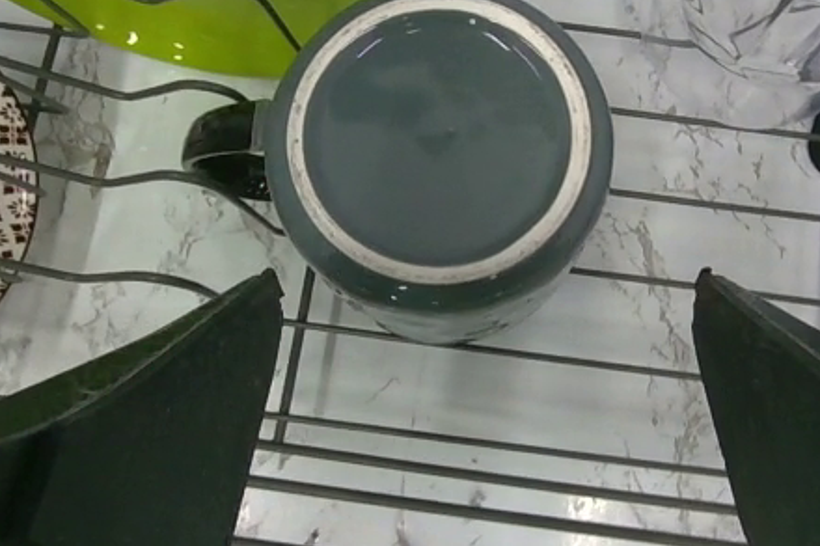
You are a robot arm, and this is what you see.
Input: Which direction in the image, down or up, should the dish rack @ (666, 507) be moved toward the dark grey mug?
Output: up
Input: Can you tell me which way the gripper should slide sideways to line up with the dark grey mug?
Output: left
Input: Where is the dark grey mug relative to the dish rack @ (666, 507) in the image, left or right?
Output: left
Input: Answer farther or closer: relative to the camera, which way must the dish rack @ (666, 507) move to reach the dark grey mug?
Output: closer
